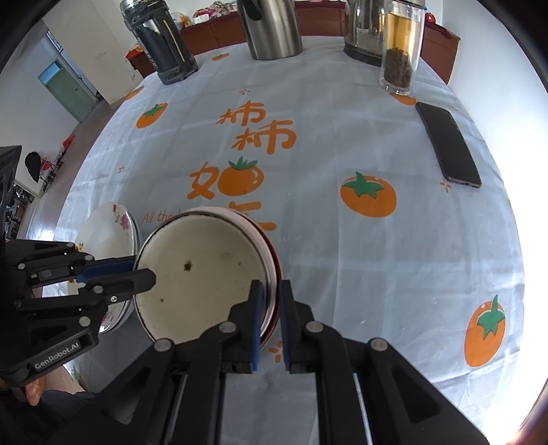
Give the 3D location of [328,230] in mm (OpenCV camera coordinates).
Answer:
(59, -4, 199)

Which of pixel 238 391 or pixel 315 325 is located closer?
pixel 315 325

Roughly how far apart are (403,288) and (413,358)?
0.073 meters

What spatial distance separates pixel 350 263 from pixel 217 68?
53.7 cm

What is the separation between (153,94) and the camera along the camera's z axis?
1.409ft

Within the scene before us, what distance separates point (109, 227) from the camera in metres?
0.235

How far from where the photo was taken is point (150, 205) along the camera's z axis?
263mm

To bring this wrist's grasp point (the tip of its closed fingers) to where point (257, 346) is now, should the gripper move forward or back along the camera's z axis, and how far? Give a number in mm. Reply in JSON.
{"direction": "back", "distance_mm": 56}

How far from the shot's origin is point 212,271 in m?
0.167

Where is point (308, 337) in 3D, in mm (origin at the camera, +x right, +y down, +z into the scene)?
(16, 41, 75)

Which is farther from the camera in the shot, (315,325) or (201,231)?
(201,231)

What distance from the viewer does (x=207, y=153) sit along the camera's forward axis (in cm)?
27.2

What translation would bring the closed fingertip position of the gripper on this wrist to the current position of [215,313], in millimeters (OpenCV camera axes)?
(-43, 27, 28)

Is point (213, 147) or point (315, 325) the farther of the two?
point (213, 147)

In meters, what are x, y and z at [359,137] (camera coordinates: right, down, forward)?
(0.118, -0.125, 0.231)

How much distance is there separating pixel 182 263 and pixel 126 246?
0.385 ft

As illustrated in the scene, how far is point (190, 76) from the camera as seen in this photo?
1.353 ft

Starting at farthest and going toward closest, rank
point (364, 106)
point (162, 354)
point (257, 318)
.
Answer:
point (364, 106) > point (257, 318) > point (162, 354)

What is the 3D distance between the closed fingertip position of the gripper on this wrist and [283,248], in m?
0.077

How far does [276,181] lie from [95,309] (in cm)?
20.9

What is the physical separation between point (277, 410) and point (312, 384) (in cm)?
4.4

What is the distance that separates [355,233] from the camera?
0.629 feet

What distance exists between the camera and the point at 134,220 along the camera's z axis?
21.2 centimetres

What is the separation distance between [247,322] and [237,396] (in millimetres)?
142

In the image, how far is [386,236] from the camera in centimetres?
18.4

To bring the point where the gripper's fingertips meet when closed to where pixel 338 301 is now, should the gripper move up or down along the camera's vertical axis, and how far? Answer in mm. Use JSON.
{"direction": "down", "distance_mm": 24}

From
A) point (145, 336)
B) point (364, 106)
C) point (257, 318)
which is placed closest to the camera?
point (257, 318)
